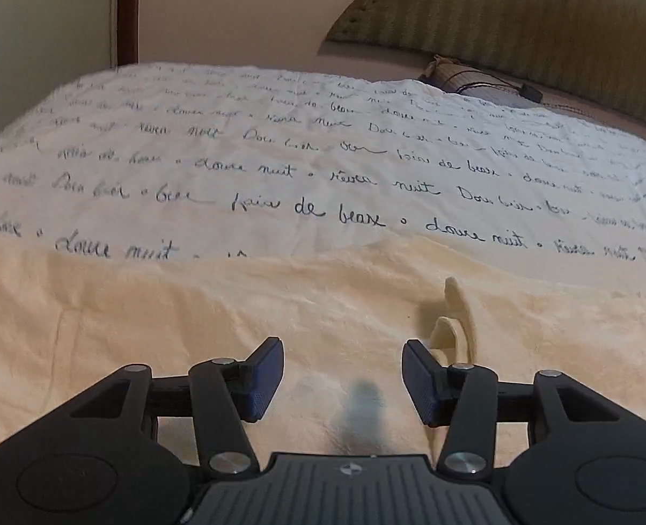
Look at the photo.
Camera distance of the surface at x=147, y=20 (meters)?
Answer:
1.259 meters
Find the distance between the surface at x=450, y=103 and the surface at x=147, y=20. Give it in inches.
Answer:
50.7 inches
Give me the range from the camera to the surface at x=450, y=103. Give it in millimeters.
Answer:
663 millimeters
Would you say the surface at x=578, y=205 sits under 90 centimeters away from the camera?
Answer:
yep
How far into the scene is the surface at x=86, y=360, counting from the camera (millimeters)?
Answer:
169 millimeters
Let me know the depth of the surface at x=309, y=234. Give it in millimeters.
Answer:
297 millimeters
